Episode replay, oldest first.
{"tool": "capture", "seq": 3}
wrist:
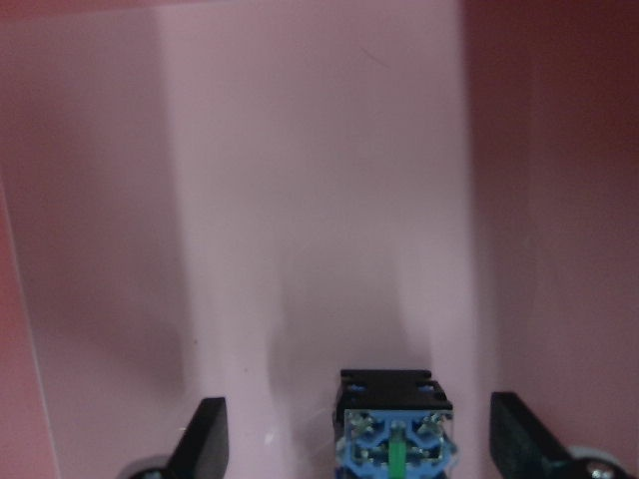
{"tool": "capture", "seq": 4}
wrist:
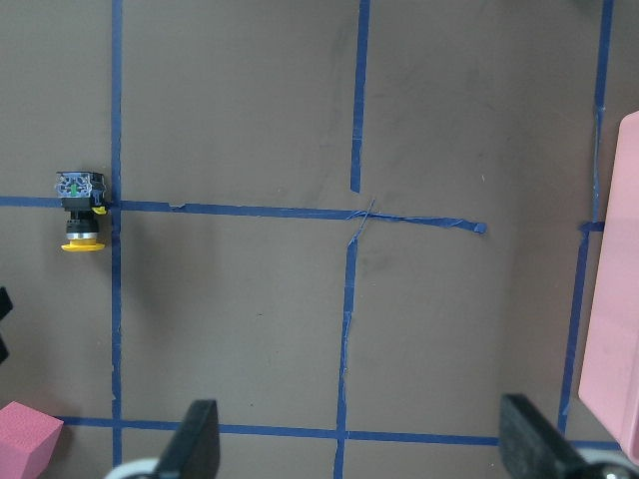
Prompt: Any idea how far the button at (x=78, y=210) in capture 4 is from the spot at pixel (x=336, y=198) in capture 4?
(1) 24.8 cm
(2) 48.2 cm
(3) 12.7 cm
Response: (1) 24.8 cm

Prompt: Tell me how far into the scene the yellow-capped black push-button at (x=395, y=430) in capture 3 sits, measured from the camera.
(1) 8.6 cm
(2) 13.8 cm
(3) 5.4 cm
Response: (2) 13.8 cm

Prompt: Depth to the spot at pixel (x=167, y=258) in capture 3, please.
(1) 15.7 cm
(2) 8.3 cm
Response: (1) 15.7 cm

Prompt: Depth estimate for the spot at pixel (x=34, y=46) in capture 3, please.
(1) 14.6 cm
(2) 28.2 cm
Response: (1) 14.6 cm

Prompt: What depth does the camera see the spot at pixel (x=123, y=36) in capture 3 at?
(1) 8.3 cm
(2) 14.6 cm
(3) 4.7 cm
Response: (2) 14.6 cm

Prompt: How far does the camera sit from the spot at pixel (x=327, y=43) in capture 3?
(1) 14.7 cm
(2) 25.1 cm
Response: (1) 14.7 cm

